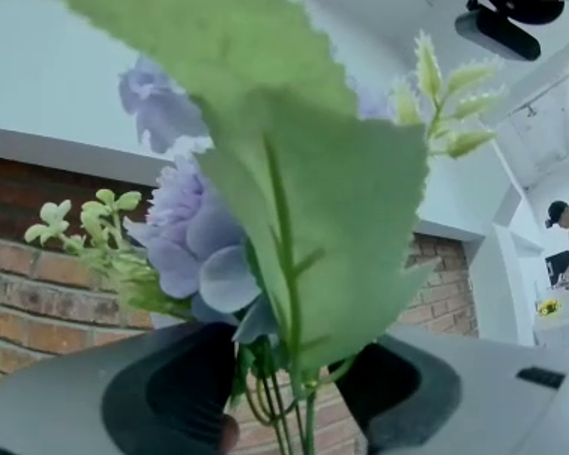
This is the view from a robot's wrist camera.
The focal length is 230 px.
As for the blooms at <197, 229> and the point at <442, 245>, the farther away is the point at <442, 245>.
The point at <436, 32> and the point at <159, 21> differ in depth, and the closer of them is the point at <159, 21>.
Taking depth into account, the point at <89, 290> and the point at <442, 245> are 121.0 centimeters apart.
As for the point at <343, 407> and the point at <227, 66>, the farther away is the point at <343, 407>.
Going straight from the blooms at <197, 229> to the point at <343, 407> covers 59.5 centimeters.
